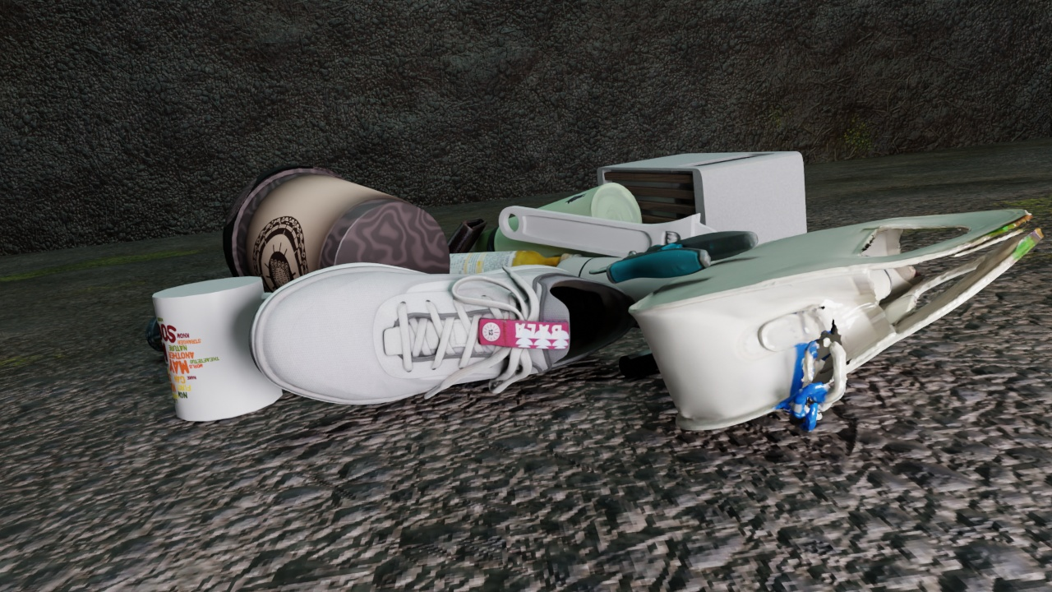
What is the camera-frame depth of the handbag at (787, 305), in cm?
42.3
